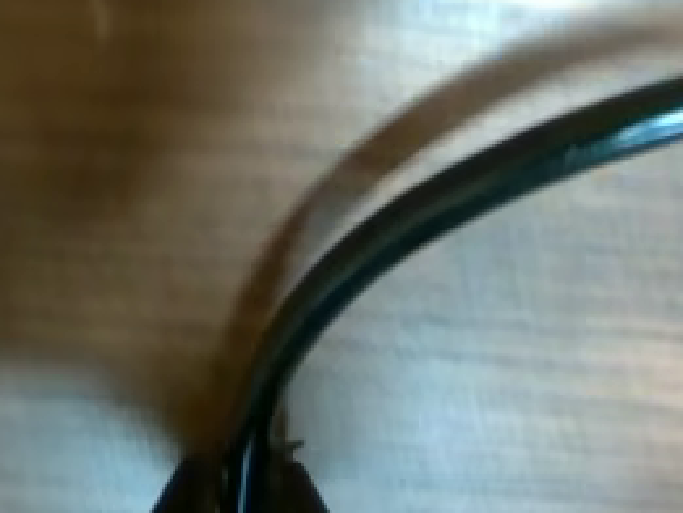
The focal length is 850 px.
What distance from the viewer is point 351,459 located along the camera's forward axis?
4.03 inches

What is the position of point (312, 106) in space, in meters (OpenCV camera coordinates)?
(-0.003, -0.015, 0.083)

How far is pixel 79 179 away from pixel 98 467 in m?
0.036

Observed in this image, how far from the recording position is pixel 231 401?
0.318 feet

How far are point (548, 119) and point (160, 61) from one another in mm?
39

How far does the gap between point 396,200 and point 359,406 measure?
2.6 cm

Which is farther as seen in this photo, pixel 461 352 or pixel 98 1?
pixel 461 352

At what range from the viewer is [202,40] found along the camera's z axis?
7.9 cm

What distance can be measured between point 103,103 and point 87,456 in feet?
0.141

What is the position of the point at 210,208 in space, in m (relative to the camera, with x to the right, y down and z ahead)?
(-0.014, -0.005, 0.086)

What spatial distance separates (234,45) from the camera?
79 mm

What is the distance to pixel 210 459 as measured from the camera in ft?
0.312

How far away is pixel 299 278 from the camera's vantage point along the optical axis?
0.091 meters

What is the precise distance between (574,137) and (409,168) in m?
0.016

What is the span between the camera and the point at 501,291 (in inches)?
3.71

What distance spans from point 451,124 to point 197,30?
1.05 inches

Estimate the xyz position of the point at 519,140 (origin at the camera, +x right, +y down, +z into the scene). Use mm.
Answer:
(18, -12, 86)

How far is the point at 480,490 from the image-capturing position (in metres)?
0.106

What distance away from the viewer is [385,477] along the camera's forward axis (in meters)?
0.104
